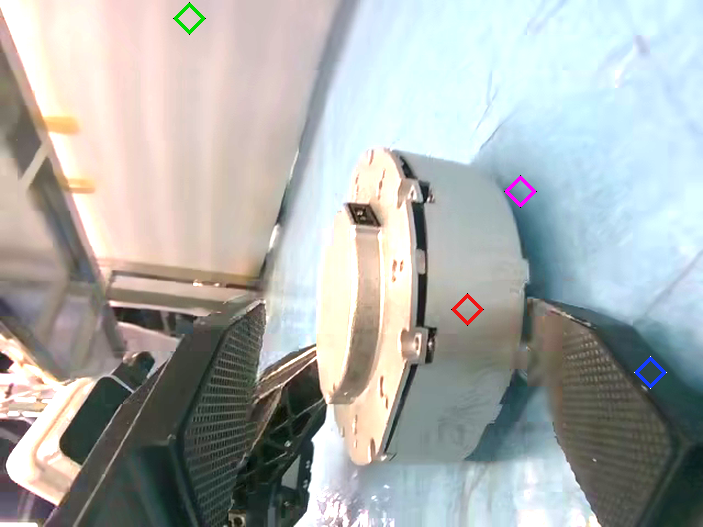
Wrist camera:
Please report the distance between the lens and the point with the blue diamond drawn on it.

It's roughly 6.7 cm from the lens.

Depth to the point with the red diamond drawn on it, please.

10.0 cm, roughly.

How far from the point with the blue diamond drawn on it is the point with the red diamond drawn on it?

I get 3.9 cm.

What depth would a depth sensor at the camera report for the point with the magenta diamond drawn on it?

Estimated at 13.6 cm.

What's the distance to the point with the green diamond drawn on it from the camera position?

The point with the green diamond drawn on it sits about 57.0 cm away.

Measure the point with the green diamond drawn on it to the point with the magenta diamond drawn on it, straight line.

Estimated: 58.9 cm.

